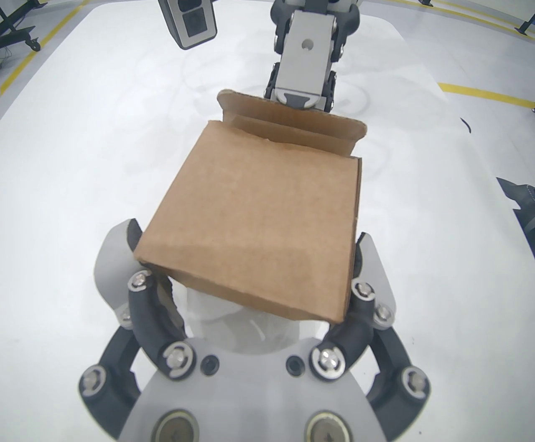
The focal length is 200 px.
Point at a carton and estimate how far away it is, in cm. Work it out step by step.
Position in the image: (259, 218)
Edges: (173, 182), (355, 227)
Span in the image = √((355 − 173)² + (227 − 182)²) = 187 px
Physical span ≈ 8.1 cm
Distance from the camera = focal length × physical span / span in the image = 200 × 8.1 / 187 = 8.7 cm
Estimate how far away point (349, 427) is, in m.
0.045
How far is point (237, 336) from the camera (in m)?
0.133
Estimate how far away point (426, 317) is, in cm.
14.3
